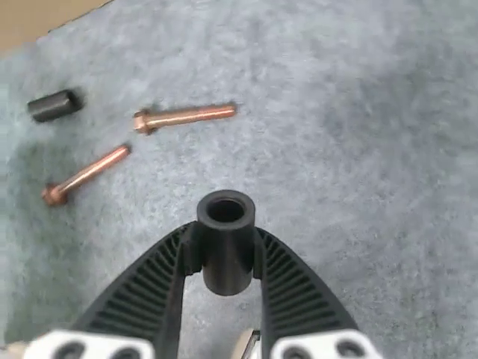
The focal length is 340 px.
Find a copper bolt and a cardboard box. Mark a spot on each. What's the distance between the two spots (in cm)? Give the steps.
Copper bolt: pixel (54, 194), depth ≈ 26.1 cm
Cardboard box: pixel (27, 20), depth ≈ 25.0 cm
Gap across the image ≈ 13.1 cm
Depth gap = 26.1 − 25.0 = 1.1 cm
Straight-line distance = √(gap across the image² + depth gap²) = √(13.1² + 1.1²) = 13.1 cm
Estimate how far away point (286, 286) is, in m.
0.097
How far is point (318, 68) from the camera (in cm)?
24.7
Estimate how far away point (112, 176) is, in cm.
26.9
